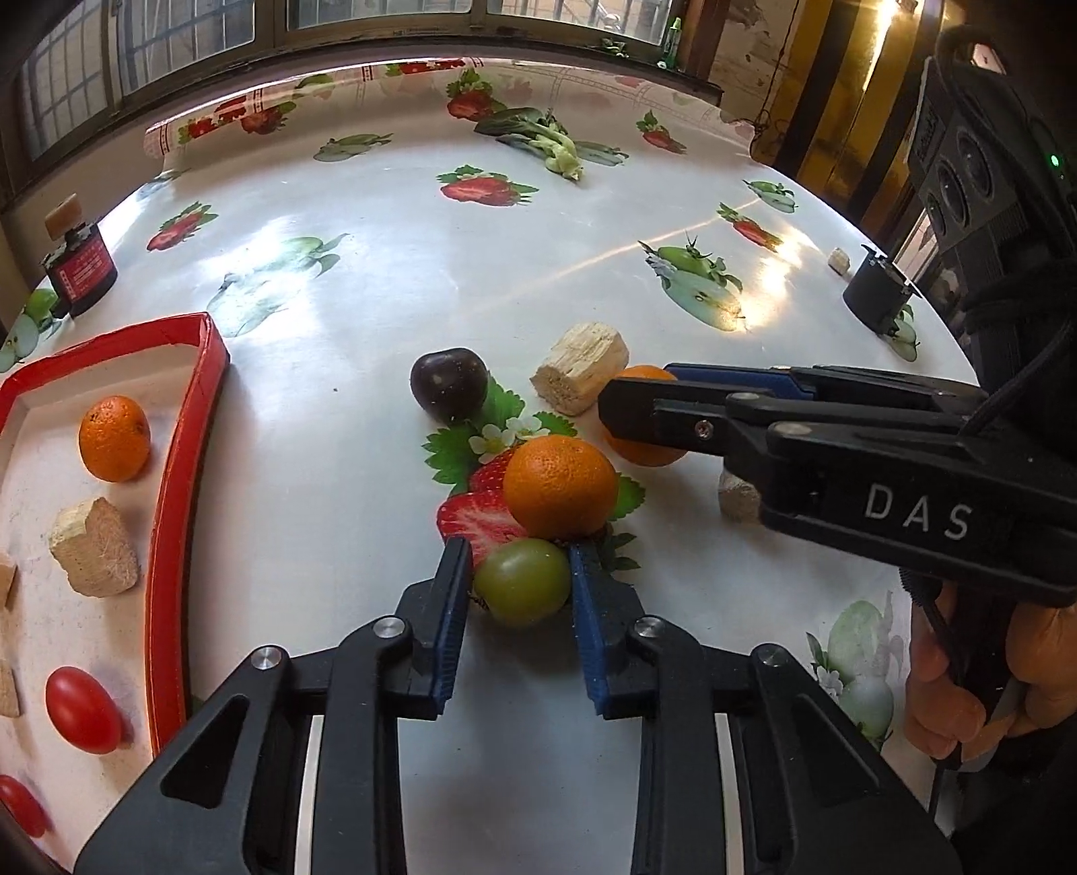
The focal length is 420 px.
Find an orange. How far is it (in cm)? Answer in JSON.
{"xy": [559, 481], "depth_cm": 11.8}
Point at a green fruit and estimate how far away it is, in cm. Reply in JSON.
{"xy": [525, 581], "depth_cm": 10.5}
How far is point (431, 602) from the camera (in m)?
0.088
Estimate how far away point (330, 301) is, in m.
0.188
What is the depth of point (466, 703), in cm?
10.4
